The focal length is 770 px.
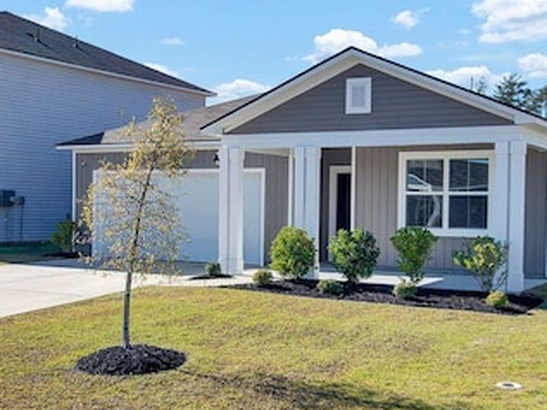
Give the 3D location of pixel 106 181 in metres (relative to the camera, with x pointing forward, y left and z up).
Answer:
(8.18, 1.77, 0.25)

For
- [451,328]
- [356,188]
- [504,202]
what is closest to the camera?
[451,328]

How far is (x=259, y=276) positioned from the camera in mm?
13519

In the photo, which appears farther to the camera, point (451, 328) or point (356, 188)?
point (356, 188)

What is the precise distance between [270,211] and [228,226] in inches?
96.2

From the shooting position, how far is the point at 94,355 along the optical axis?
26.5ft

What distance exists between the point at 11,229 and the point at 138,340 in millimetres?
16158

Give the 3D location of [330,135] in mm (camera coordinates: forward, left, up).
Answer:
(14217, -1056, 1292)

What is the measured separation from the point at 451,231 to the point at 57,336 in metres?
8.87

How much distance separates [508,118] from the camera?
42.2 feet

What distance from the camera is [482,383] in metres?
7.04

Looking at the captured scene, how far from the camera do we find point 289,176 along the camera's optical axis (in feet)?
57.1

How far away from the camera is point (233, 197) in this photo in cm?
1530

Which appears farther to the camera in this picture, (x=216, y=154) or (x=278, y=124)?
(x=216, y=154)

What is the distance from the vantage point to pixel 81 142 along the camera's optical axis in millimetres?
20540

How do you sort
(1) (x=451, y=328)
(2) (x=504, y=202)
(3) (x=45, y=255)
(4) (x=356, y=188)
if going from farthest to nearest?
(3) (x=45, y=255) > (4) (x=356, y=188) > (2) (x=504, y=202) > (1) (x=451, y=328)

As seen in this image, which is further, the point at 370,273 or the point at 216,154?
the point at 216,154

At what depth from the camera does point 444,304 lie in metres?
11.8

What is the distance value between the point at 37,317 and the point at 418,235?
601cm

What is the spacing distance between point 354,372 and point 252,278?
263 inches

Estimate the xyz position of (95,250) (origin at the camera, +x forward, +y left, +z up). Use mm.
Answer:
(19131, 4407, -1135)

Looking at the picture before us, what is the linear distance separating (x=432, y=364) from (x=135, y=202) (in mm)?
3525

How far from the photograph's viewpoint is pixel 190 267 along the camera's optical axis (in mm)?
17470
